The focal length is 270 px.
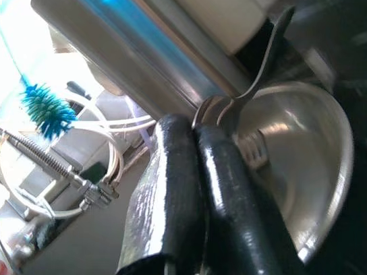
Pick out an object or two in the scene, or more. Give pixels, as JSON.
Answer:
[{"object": "fork", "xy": [270, 54]}]

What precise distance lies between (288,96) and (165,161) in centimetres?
20.0

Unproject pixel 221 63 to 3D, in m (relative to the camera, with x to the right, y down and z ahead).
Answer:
(0.040, -0.077, 0.283)

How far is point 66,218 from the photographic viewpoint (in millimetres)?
562

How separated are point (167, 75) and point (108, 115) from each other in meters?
0.270

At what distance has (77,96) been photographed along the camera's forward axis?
0.454 m

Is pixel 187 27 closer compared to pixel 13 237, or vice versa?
pixel 187 27

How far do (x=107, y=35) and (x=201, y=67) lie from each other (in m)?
0.103

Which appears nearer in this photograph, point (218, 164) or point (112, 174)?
point (218, 164)

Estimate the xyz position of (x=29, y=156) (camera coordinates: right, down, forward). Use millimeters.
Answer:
(-240, 29, 418)

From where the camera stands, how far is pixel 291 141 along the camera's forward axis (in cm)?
23.1

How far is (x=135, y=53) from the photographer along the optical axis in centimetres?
28.6

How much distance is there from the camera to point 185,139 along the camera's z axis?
76mm

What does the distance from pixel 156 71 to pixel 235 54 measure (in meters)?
0.088

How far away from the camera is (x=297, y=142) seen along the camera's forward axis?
0.224 m

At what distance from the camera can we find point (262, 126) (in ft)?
0.869

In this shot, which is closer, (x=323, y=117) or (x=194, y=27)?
(x=323, y=117)

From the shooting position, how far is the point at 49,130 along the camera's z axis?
0.404 meters
